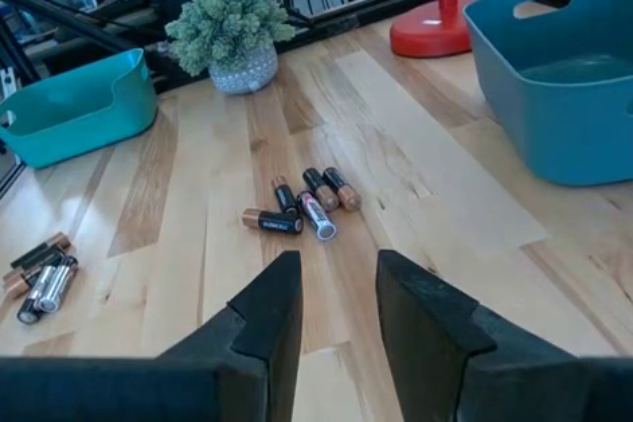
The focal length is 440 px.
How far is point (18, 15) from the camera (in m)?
0.641
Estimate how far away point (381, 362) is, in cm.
22.3
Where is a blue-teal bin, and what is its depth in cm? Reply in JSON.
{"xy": [598, 70], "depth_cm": 37.8}
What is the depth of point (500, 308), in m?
0.228
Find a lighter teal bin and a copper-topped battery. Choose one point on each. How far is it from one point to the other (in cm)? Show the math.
Lighter teal bin: pixel (78, 124), depth ≈ 54.2 cm
Copper-topped battery: pixel (329, 200), depth ≈ 33.2 cm
Offset in the image plane ≈ 31.1 cm
Depth offset = 54.2 - 33.2 = 21.0 cm
Distance = sqrt(offset in the image plane^2 + depth offset^2) = sqrt(31.1^2 + 21.0^2) = 37.5 cm
